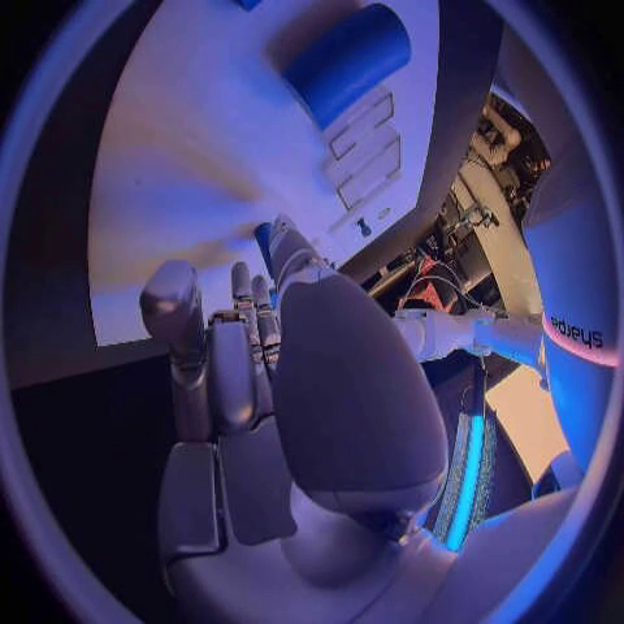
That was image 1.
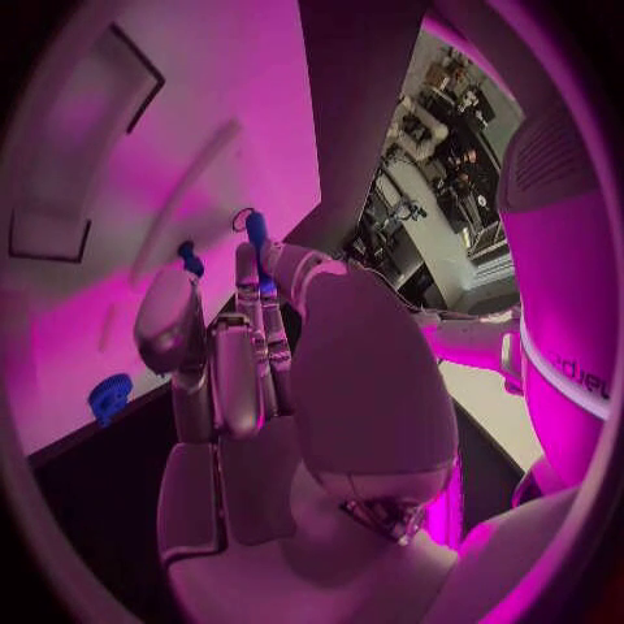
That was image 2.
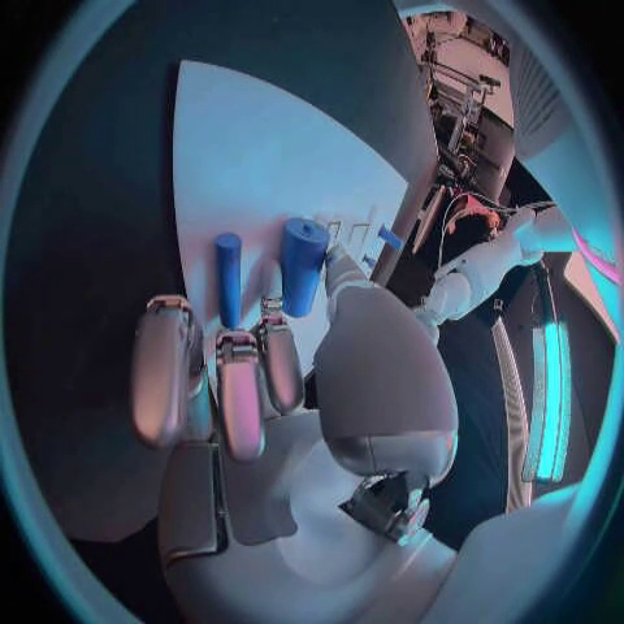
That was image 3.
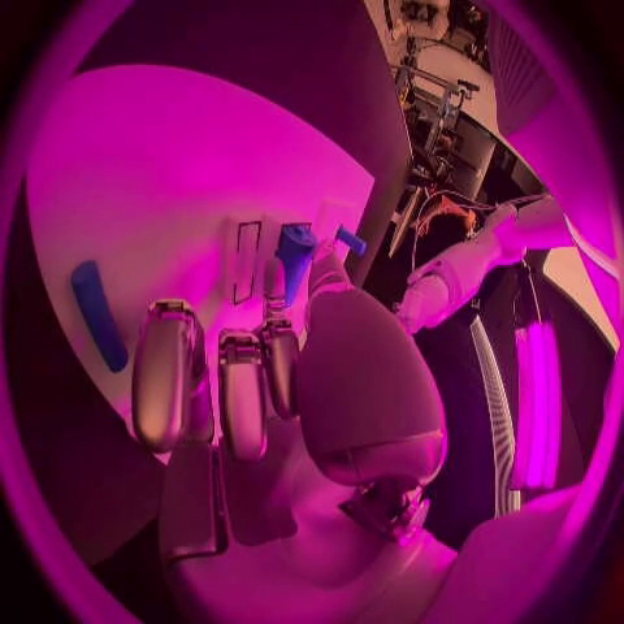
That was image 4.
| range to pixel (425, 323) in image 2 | 0.418 m |
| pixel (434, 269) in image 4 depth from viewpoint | 0.359 m |
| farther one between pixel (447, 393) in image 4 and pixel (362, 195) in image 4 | Pixel (447, 393) in image 4 |
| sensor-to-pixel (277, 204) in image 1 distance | 0.135 m |
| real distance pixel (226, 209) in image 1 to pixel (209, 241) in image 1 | 0.027 m |
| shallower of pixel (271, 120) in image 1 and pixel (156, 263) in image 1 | Pixel (271, 120) in image 1 |
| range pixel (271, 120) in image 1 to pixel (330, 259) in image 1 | 0.227 m |
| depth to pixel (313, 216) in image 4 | 0.181 m |
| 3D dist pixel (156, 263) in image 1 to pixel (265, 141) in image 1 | 0.105 m |
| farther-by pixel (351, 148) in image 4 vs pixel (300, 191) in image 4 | 0.029 m |
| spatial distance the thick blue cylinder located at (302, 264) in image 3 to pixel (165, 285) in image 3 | 0.090 m |
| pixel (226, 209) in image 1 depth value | 0.110 m |
